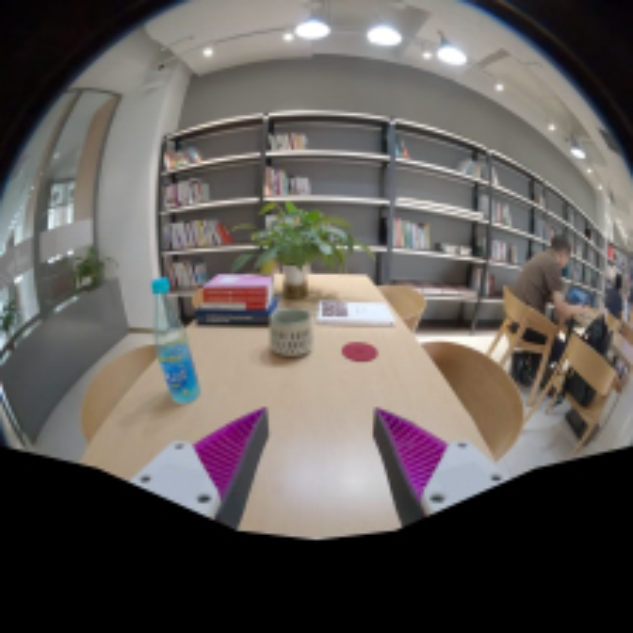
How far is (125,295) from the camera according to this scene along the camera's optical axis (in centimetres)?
207.5

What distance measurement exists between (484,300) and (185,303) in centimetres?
326.3

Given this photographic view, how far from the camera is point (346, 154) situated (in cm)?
168.2

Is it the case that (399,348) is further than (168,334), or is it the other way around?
(399,348)

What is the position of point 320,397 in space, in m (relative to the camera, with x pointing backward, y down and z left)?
(-0.436, 0.149, -0.006)

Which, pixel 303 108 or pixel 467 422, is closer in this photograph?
pixel 467 422

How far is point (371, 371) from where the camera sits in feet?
1.685

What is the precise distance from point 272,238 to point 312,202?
1.512 m

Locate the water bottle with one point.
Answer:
[176,351]

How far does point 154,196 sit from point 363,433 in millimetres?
2522

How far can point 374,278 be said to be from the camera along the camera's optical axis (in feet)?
7.887

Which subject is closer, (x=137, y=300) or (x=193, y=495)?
(x=193, y=495)

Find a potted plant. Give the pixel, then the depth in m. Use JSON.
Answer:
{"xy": [298, 252], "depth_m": 0.776}

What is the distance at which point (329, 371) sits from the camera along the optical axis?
512mm

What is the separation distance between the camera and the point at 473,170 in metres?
1.753

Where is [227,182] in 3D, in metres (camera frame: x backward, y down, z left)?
(-2.028, -1.293, 0.874)

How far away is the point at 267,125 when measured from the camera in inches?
62.56

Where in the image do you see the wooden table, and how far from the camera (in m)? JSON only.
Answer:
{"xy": [298, 425], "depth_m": 0.371}

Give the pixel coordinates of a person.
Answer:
(532, 286)

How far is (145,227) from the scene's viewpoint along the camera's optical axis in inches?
71.22

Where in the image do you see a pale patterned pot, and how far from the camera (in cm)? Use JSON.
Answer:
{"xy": [292, 332], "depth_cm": 52.7}

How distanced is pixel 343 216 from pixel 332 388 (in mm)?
2040
